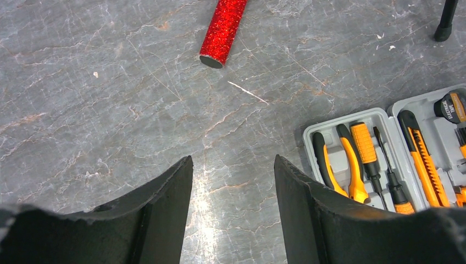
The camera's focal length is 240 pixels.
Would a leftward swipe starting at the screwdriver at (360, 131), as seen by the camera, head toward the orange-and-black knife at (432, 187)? No
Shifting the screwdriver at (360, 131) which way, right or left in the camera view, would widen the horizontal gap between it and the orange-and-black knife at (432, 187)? Left
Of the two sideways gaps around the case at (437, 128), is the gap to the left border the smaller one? No
